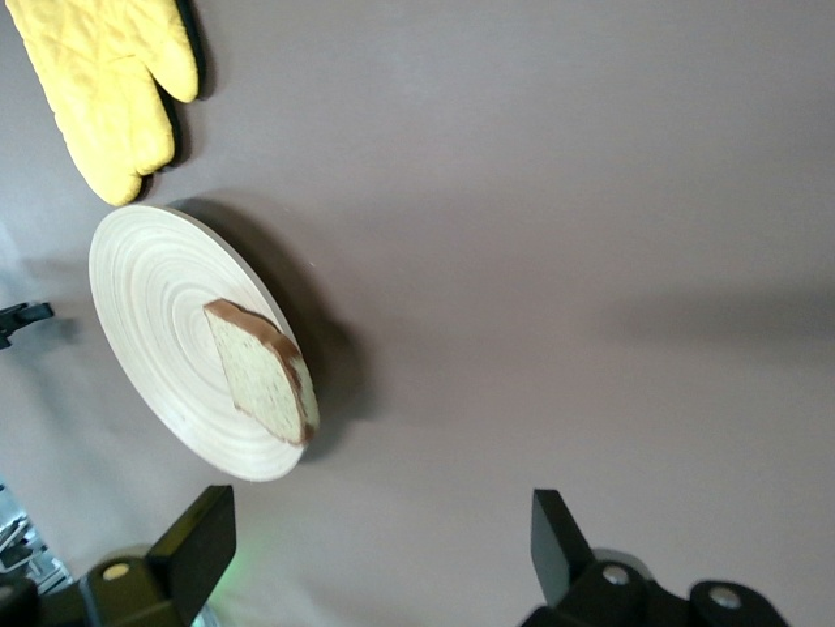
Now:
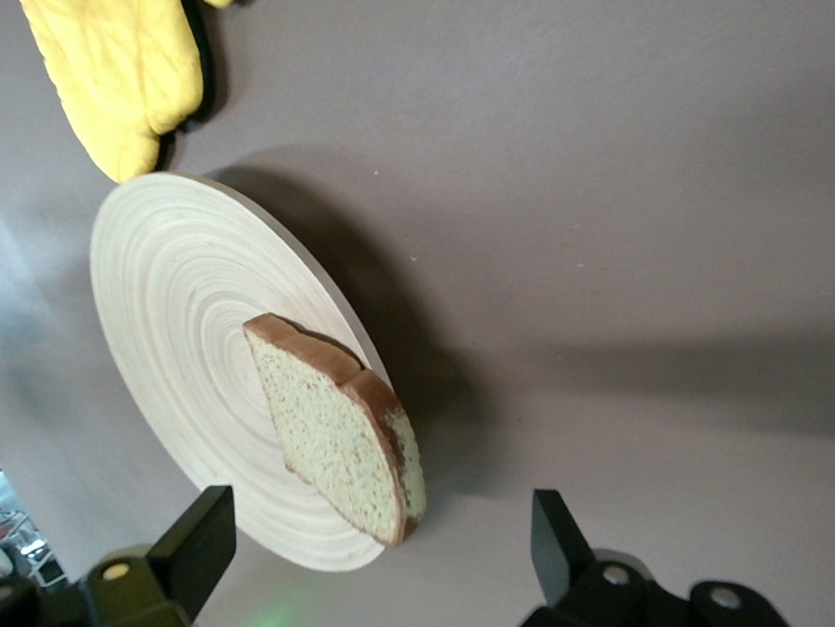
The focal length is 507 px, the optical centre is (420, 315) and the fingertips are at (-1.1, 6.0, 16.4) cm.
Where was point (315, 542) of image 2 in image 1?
[257, 460]
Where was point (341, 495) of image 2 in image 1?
[269, 418]
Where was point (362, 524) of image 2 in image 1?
[282, 435]
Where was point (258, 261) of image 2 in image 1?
[212, 263]
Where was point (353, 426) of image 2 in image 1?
[272, 368]
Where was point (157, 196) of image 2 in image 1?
[141, 219]
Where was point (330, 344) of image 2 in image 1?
[260, 318]
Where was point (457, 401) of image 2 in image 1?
[344, 354]
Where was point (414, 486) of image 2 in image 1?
[309, 404]
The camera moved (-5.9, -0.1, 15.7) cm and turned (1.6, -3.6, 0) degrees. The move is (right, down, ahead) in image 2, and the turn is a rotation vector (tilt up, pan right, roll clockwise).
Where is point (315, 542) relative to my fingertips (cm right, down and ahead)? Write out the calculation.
Same point in image 1: (257, 460)
Lens distortion: small
Corrected for the turn = (257, 460) rotated by (-1.6, 3.6, 0) degrees = (290, 473)
Disparity in y = 473 - 542 = -69 px
Pixels from centre = 473 - 315 = 158 px
Depth = (focal length * move down - pixels from centre * move ahead) / disparity = (507 * (-0.1) - 158 * 15.7) / (-69) = (-50.7 - 2480.6) / (-69) = -2531.3 / (-69) = 36.7 cm
Right of the camera ~ -7.7 cm
Down from the camera ~ 16.6 cm
From the fingertips = (right, down, depth) - fingertips = (-7.7, 16.6, 36.7) - (-1.1, 6.0, 16.4) = (-6.6, 10.6, 20.3) cm
If I closed now, would that point be between the fingertips? no
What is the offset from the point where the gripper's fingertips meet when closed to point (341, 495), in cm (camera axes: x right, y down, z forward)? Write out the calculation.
Same point in image 1: (269, 418)
Lens distortion: small
Corrected for the turn = (269, 418) rotated by (-1.6, 3.6, 0) degrees = (302, 431)
Disparity in y = 431 - 495 = -64 px
Pixels from centre = 431 - 315 = 116 px
Depth = (focal length * move down - pixels from centre * move ahead) / disparity = (507 * (-0.1) - 116 * 15.7) / (-64) = (-50.7 - 1821.2) / (-64) = -1871.9 / (-64) = 29.2 cm
Right of the camera = (x - centre x) * depth / focal length = (341 - 420) * 29.2 / 507 = -4.5 cm
Down from the camera = (y - centre y) * depth / focal length = (495 - 315) * 29.2 / 507 = 10.4 cm
From the fingertips = (right, down, depth) - fingertips = (-4.5, 10.4, 29.2) - (-1.1, 6.0, 16.4) = (-3.4, 4.4, 12.8) cm
If I closed now, would that point be between the fingertips? no
